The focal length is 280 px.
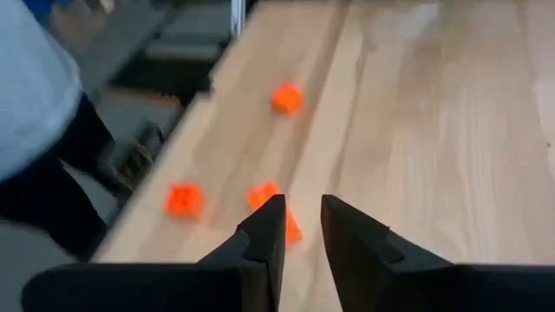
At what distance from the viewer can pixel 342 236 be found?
0.081m

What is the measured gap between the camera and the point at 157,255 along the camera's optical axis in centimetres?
29.7

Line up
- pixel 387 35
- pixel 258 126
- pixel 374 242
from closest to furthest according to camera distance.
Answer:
1. pixel 374 242
2. pixel 258 126
3. pixel 387 35

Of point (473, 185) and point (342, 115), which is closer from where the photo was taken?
point (473, 185)

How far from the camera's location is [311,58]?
444 mm

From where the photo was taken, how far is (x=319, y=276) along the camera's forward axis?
25.1 cm

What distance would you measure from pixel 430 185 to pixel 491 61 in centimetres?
21.5

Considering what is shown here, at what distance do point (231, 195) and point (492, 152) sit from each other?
0.282 metres

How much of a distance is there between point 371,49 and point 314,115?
0.510ft

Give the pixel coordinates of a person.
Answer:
(35, 131)

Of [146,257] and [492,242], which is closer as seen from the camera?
[492,242]

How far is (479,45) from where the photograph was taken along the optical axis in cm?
38.3

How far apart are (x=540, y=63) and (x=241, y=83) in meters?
0.396

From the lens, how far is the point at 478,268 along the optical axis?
0.117 ft

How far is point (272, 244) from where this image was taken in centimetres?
6.5

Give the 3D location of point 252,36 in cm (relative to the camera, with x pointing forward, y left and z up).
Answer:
(52.3, 5.0, 22.6)

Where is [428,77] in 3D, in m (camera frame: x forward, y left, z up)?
(0.367, -0.197, 0.105)

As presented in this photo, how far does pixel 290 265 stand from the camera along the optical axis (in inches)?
10.33
